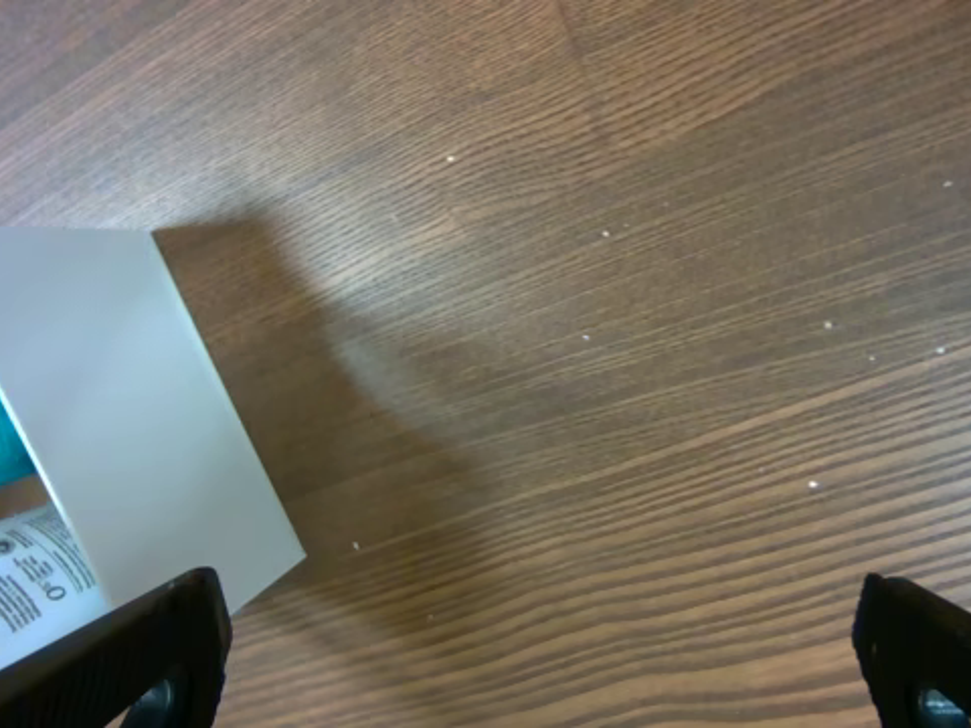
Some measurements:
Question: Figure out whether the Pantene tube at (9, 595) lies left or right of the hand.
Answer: Left

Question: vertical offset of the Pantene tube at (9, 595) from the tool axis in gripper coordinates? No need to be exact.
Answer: Down by 10 centimetres

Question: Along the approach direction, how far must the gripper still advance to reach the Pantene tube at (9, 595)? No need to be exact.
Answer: 10 centimetres

